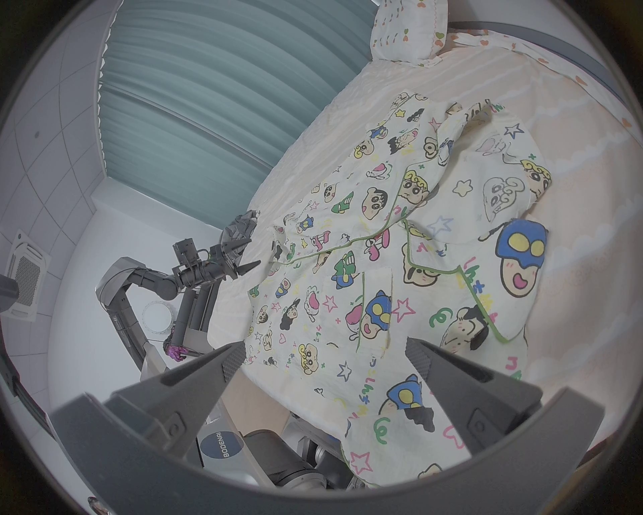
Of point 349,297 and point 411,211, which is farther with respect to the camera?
point 349,297

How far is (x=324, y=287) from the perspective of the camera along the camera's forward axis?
0.846 ft

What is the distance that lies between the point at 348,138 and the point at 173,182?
8.207 feet

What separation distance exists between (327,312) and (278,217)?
46.6cm

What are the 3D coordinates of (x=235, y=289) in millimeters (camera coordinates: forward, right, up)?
(764, -406, -151)

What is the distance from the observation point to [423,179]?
0.177 m

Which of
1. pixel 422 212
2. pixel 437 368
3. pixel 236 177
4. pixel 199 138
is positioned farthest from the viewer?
pixel 236 177

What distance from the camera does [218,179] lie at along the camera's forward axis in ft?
5.811

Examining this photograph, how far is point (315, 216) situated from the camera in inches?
14.04

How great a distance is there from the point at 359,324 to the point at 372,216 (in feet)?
0.479

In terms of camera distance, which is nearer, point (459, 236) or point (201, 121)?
point (459, 236)

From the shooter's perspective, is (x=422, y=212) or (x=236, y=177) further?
(x=236, y=177)

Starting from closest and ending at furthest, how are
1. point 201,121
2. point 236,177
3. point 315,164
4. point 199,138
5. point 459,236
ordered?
point 459,236 → point 315,164 → point 201,121 → point 199,138 → point 236,177

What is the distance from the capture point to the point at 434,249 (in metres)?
0.138

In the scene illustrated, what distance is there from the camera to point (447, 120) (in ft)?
0.507

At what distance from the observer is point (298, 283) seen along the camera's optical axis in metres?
0.317

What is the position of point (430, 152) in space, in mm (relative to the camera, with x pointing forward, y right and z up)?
(176, 139, 133)

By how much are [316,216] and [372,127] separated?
22.8 centimetres

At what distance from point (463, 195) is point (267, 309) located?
0.395 metres

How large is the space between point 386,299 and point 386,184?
164mm

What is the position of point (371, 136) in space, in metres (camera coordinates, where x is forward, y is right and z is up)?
(0.290, 0.100, 0.238)

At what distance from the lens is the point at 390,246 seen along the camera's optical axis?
188 mm

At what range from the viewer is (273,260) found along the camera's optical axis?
48.1 cm
